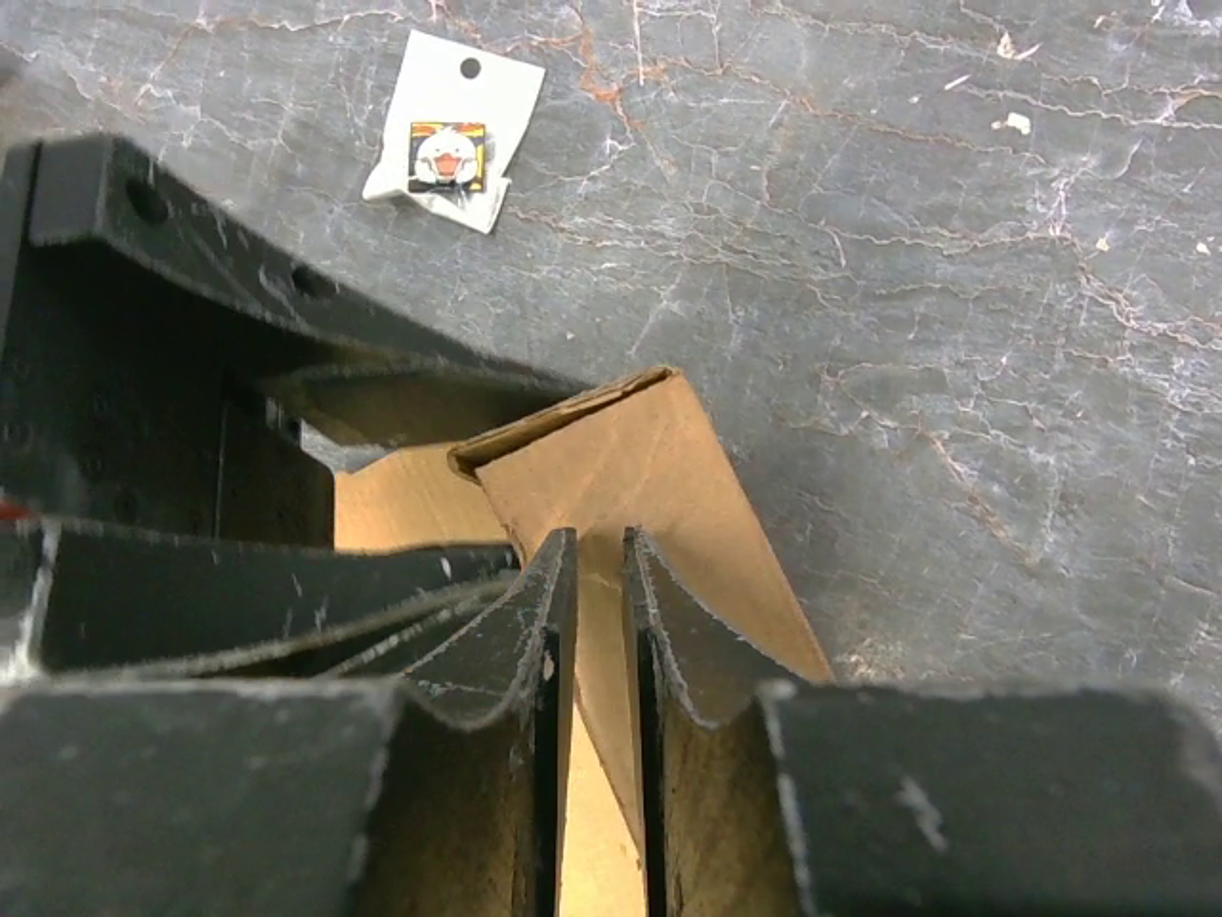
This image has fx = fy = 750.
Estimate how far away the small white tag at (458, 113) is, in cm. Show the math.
True size ≈ 6.3 cm
Edges: (430, 210), (478, 49)
Size in pixels = √((478 − 430)² + (210 − 49)²) = 168 px
Distance from the camera = focal length × true size ÷ size in pixels = 750 × 6.3 ÷ 168 = 28.1 cm
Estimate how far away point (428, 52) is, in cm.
27.3
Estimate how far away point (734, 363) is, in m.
0.243
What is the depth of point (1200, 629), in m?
0.205
